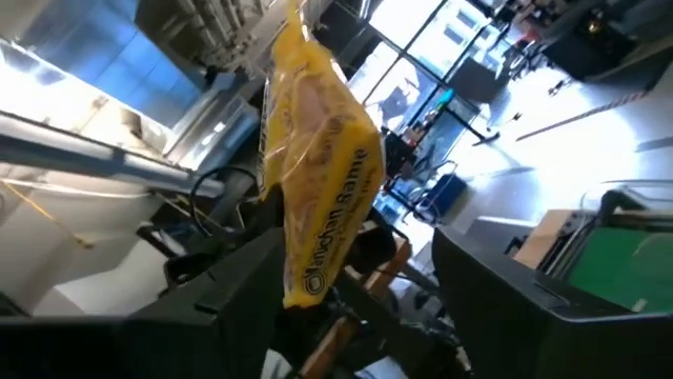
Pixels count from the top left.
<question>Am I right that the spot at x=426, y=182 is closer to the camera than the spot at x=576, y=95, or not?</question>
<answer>Nope</answer>
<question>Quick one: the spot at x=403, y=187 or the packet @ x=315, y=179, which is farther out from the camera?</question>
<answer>The more distant is the spot at x=403, y=187.</answer>
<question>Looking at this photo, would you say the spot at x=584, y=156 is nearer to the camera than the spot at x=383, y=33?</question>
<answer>Yep</answer>
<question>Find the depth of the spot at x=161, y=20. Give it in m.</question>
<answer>Depth: 3.0 meters.</answer>
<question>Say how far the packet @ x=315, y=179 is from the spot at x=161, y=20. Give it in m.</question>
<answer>About 3.5 meters apart.</answer>
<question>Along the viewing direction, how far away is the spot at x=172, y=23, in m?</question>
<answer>Maybe 3.1 meters.</answer>
